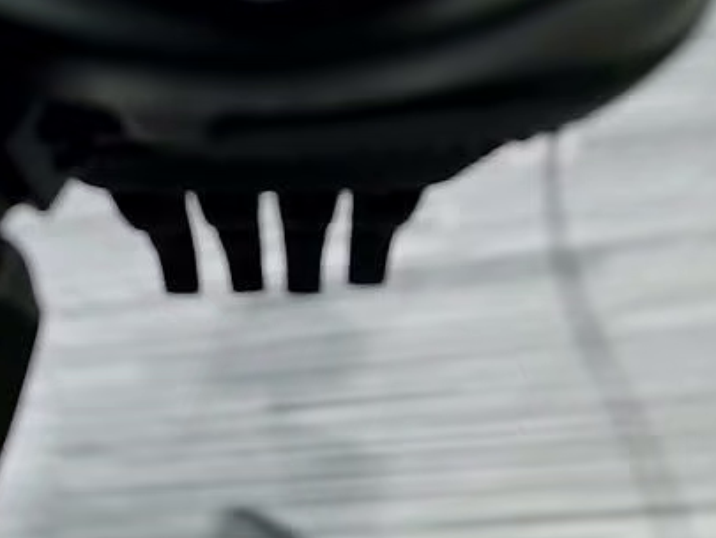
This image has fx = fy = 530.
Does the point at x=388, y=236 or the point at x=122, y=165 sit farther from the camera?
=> the point at x=388, y=236
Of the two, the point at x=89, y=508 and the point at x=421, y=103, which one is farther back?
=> the point at x=89, y=508
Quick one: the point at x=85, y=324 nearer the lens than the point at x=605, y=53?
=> no
